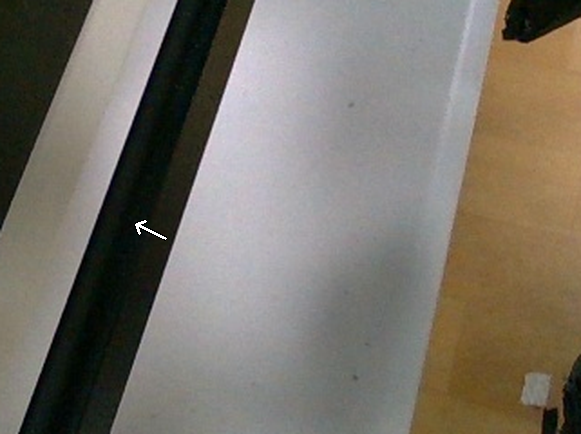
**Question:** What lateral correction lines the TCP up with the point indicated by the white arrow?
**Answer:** Left 1.8 cm

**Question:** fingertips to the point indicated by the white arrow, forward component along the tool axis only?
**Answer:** 1.0 cm

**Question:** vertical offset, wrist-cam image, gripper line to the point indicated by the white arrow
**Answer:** Up 1.4 cm

